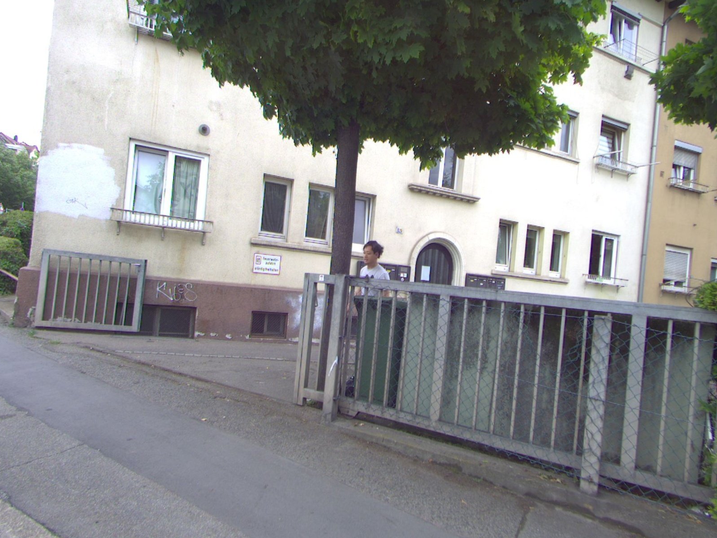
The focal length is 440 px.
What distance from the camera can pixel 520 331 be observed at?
3257 millimetres

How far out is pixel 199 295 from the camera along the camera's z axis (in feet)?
24.6

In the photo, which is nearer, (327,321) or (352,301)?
(352,301)

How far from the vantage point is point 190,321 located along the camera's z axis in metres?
7.60

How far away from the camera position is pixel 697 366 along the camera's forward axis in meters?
2.65

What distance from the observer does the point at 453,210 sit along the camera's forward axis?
966 cm

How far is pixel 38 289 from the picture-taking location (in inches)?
257

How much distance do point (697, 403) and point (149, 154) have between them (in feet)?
25.6

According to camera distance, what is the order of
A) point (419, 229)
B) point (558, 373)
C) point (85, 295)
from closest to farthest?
point (558, 373), point (85, 295), point (419, 229)

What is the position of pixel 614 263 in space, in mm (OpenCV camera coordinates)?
(6988, -130, 11912)

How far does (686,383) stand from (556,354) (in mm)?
767

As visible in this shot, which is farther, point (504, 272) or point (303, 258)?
point (504, 272)

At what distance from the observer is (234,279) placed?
7.82 m

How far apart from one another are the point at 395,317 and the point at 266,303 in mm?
4693

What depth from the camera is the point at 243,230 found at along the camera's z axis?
7890 mm

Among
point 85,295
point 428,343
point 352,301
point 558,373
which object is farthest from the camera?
point 85,295

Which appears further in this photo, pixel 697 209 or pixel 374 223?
pixel 697 209

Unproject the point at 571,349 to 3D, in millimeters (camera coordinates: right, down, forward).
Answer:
(1498, 544, 3059)

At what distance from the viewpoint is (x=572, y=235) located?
36.5ft

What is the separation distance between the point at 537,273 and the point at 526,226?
1.20 meters

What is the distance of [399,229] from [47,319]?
6.16 m

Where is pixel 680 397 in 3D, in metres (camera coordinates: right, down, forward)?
(2.06, 0.79, 2.76)

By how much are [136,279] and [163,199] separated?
135 cm
